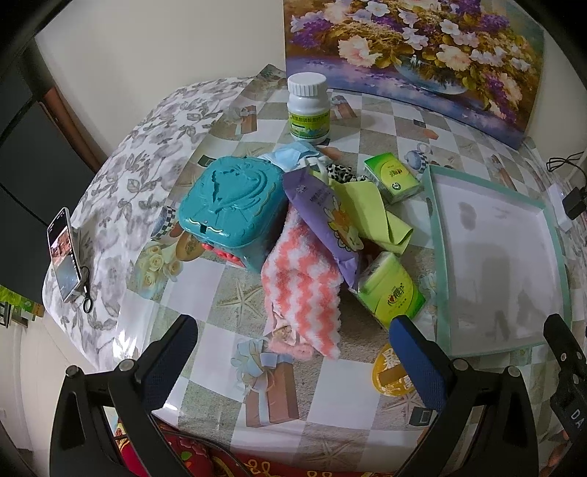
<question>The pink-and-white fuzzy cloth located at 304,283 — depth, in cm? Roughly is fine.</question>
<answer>It's 19 cm away.</answer>
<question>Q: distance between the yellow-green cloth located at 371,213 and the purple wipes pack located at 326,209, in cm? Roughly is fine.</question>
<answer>roughly 5 cm</answer>
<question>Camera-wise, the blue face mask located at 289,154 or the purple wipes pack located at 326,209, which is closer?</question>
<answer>The purple wipes pack is closer to the camera.</answer>
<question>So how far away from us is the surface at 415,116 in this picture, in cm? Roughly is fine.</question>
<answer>Roughly 33 cm.</answer>
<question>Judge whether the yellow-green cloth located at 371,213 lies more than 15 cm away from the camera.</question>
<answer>yes</answer>
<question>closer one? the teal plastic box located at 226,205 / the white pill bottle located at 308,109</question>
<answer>The teal plastic box, by the look of it.</answer>
